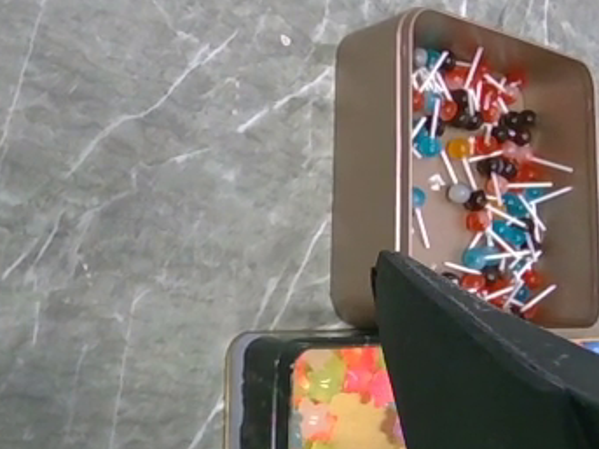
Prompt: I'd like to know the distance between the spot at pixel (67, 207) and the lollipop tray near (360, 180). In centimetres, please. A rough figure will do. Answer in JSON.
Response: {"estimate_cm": 17}

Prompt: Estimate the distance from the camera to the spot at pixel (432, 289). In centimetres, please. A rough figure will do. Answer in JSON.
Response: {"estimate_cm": 12}

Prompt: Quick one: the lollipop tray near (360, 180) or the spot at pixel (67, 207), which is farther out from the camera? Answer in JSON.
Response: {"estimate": "lollipop tray near (360, 180)"}

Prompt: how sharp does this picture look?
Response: a bit soft and grainy

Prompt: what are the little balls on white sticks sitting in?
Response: they're inside the brownish container with rounded corners.

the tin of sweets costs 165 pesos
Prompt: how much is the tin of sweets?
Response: it costs 165 pesos.

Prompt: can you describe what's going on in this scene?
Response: a grey marble-patterned surface with pale veins fills most of the left side. on the right there's a brownish container of small colorful balls on white sticks, and below it a dark-rimmed container holds bright translucent pieces. a black part, probably the gripper, pokes in from the lower right.

